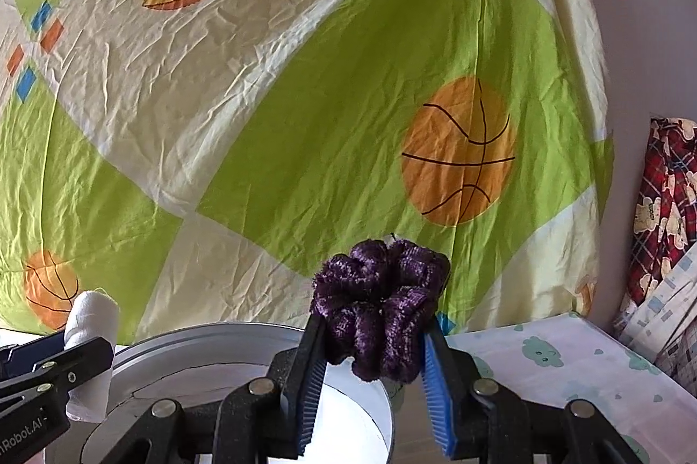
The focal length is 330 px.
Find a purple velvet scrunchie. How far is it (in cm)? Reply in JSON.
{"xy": [376, 294], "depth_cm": 12.3}
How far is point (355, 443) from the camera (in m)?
0.227
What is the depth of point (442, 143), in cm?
33.5
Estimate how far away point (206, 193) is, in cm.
30.9
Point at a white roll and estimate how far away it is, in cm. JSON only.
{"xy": [93, 316], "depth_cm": 13.9}
